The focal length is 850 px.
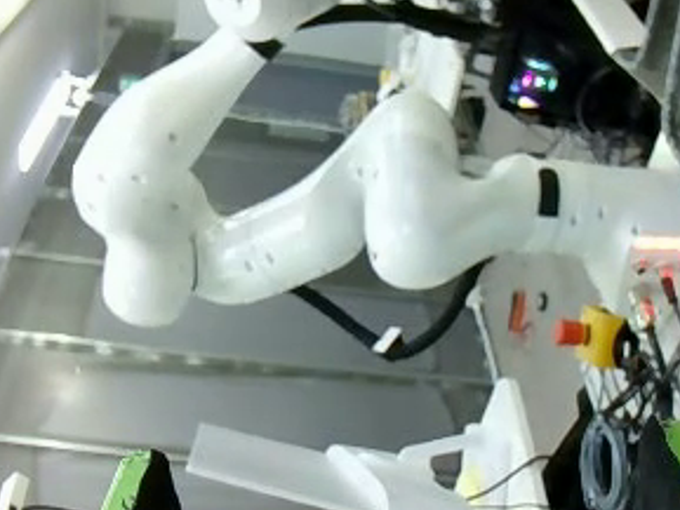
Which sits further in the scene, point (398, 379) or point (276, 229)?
point (398, 379)

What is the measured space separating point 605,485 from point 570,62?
1.659 metres

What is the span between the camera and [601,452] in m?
1.032

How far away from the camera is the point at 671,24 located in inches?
23.86

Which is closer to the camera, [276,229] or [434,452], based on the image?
[276,229]

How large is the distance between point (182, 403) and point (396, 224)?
10.802ft

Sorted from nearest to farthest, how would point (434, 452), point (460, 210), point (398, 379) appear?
point (460, 210)
point (434, 452)
point (398, 379)

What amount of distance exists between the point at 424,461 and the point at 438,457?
0.177 feet

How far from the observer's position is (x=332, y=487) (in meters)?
1.070

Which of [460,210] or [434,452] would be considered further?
[434,452]

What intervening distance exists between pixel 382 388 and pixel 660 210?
347.3 centimetres

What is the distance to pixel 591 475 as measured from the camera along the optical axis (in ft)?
3.392

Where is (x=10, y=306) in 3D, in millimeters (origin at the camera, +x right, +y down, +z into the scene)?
(-1651, 257, 4061)

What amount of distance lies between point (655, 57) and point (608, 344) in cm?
50.0

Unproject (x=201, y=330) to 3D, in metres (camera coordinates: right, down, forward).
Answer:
(-0.704, 0.379, 4.273)

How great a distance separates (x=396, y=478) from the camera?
3.656ft

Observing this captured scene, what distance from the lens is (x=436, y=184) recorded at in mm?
857

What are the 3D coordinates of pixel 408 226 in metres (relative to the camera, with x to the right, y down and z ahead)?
(0.068, -0.028, 0.857)

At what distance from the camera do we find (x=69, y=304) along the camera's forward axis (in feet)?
13.708

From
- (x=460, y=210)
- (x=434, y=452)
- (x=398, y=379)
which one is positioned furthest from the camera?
(x=398, y=379)

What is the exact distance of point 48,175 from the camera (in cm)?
473.4

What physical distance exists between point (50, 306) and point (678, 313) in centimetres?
374.7

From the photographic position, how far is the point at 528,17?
2.155 m
